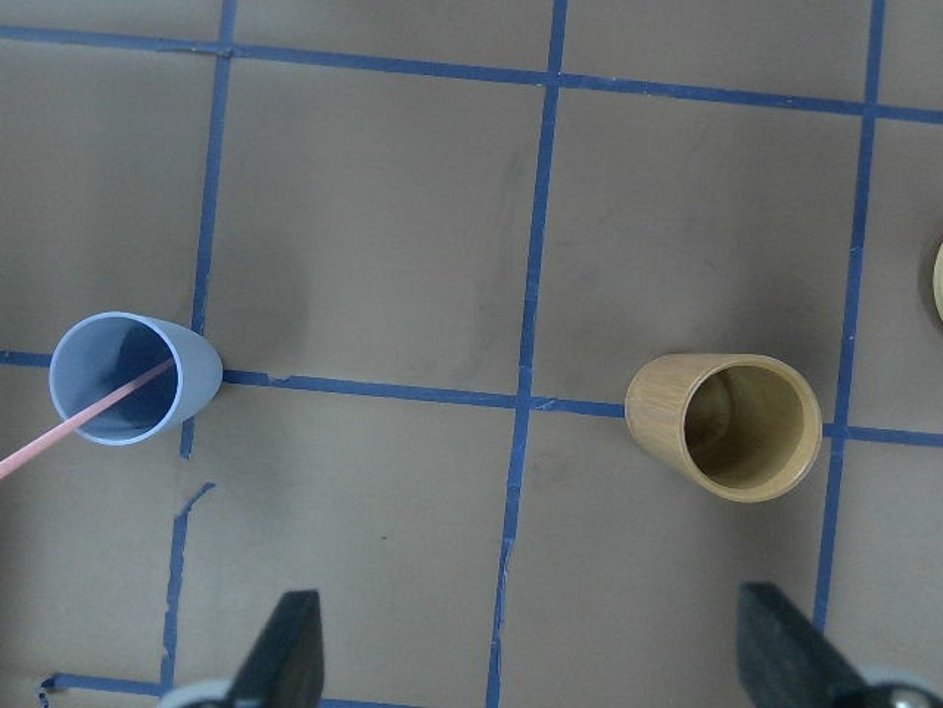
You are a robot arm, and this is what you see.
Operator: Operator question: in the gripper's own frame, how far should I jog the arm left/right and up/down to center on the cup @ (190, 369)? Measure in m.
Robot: 0.188 m left and 0.023 m up
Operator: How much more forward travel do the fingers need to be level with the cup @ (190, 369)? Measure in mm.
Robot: approximately 260 mm
